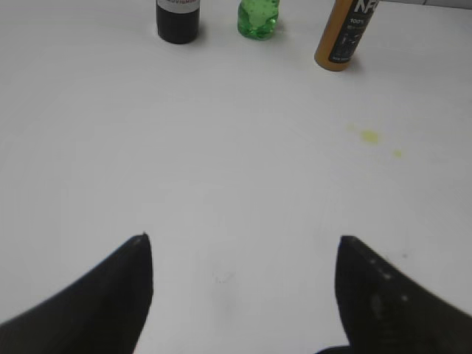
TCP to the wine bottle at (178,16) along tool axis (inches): 16
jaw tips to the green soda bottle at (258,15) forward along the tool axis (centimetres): 44
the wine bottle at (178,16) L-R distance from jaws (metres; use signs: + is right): -0.08
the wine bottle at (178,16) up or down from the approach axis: up
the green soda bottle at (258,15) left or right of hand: right
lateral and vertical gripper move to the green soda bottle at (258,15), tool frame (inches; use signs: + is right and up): [1, 4]
